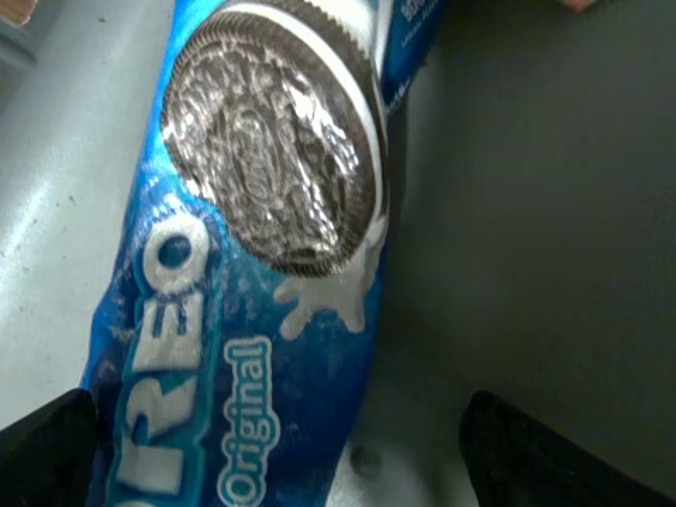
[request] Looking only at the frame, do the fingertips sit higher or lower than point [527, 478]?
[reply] Higher
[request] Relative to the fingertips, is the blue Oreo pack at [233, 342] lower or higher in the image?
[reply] Higher
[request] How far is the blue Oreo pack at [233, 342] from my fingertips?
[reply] About 2.3cm
